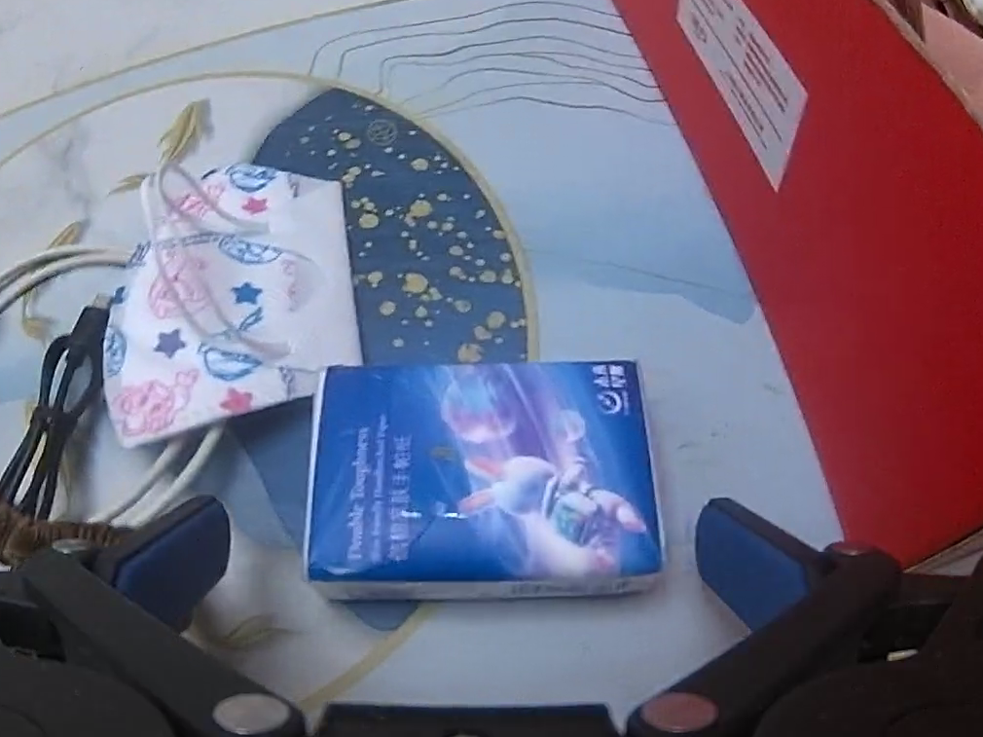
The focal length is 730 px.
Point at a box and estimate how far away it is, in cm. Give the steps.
Position in the image: (454, 482)
Endpoints: (310, 484), (652, 477)
Apparent size = sqrt((652 - 310)^2 + (484 - 477)^2) = 342 px
Real size: about 6.8 cm
Depth = focal length * real size / apparent size = 730 * 6.8 / 342 = 14.5 cm
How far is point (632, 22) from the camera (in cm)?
26.7
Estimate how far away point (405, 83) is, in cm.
25.9
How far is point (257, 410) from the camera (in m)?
0.188
